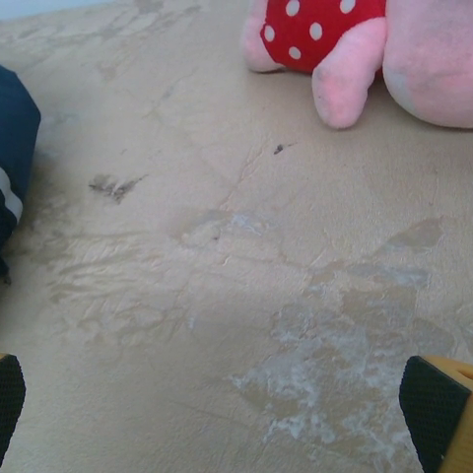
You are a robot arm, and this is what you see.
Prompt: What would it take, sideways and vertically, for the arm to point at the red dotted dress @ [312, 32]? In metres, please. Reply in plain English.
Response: Translate 0.056 metres right and 0.076 metres up.

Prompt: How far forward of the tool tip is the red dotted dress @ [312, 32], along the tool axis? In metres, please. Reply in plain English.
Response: Roughly 0.178 metres ahead of the tips.

